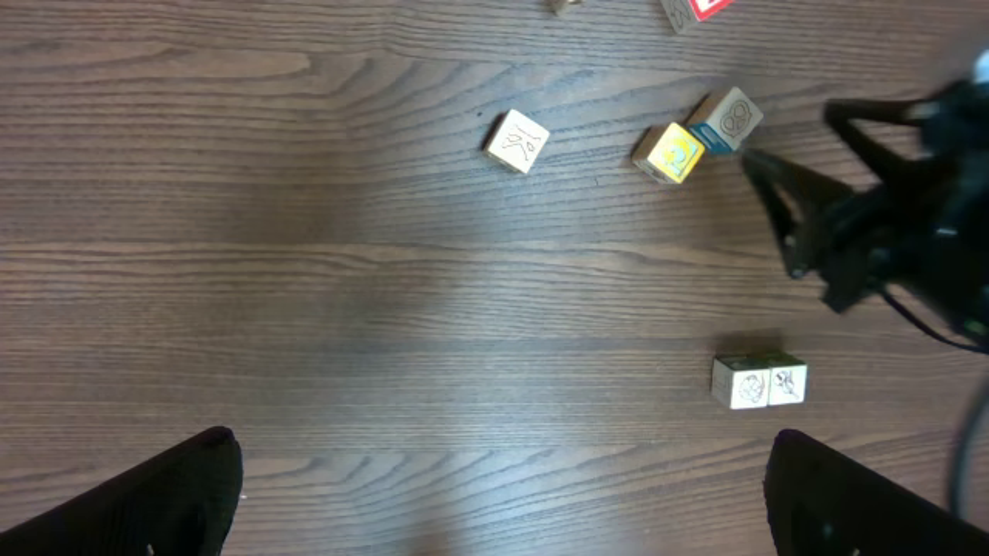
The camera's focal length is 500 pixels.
> After a 180-degree roll of the camera about its lens axis, is the pale cream wooden cube at x=519, y=138 pictured to the right or left of the blue-lettered cream block at x=727, y=118?
right
> If I widen the canvas only on the side opposite where the blue-lettered cream block at x=727, y=118 lies relative to the gripper, do I extend the right or left edge?
left
> Suppose a caption reads 'the yellow wooden cube at x=668, y=155 appears on the right side of the pale cream wooden cube at x=519, y=138'. Is the caption correct?
yes
